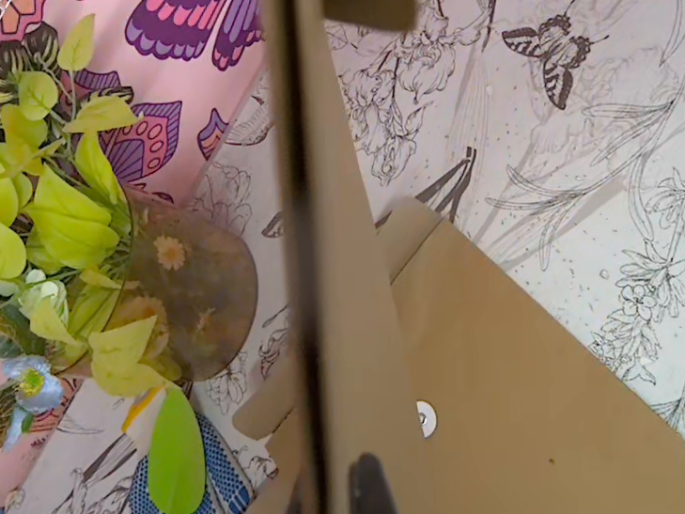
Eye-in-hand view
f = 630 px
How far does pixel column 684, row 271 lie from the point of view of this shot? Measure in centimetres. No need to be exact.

Approximately 43 cm

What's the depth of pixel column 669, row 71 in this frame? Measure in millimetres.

Approximately 455 mm

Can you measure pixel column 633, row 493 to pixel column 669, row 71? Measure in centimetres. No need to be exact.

Approximately 27 cm

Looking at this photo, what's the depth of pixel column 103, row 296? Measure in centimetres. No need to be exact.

Approximately 52 cm

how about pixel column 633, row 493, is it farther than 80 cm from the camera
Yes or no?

No

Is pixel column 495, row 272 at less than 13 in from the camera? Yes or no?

No

